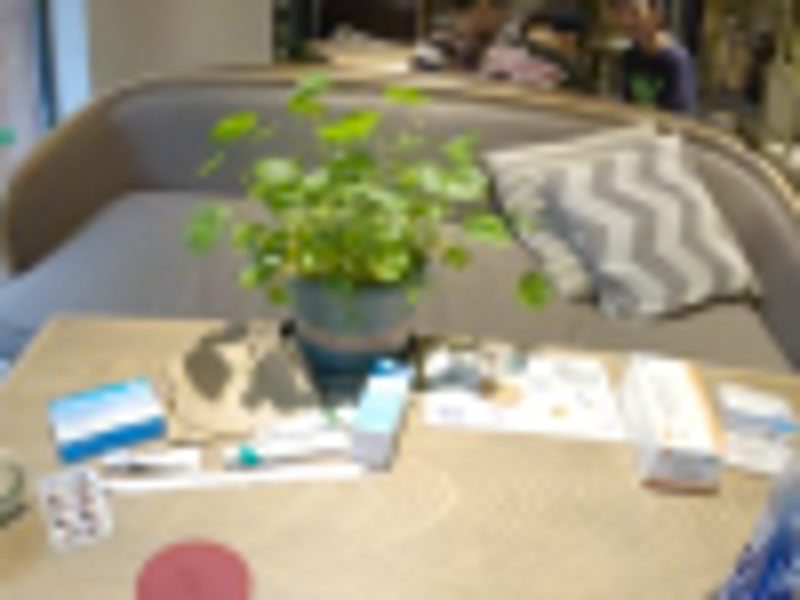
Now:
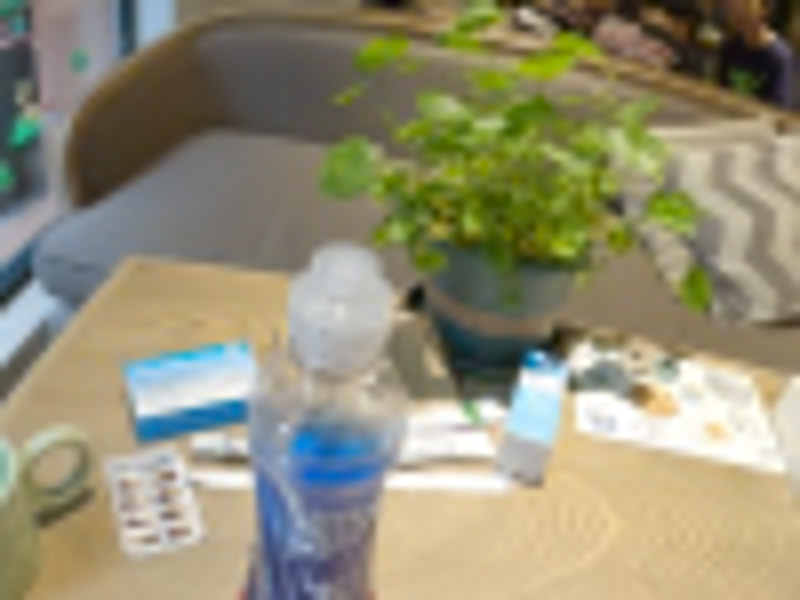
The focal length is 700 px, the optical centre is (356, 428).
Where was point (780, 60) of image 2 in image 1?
[676, 62]
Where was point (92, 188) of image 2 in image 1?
[25, 255]
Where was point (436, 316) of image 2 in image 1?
[300, 340]
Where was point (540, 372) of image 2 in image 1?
[385, 376]
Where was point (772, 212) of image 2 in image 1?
[654, 211]
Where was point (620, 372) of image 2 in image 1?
[472, 370]
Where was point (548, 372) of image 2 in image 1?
[393, 375]
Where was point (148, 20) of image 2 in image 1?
[66, 90]
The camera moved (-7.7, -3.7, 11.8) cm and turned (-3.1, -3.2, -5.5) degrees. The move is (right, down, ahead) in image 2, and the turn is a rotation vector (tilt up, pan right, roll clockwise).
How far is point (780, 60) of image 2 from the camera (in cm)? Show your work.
Match in image 1: (676, 62)
Lens distortion: too large to triangulate
Depth by eye ≈ 200.8 cm
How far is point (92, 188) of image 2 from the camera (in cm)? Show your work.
Match in image 1: (25, 255)
Lens distortion: too large to triangulate
Depth by eye ≈ 123.4 cm
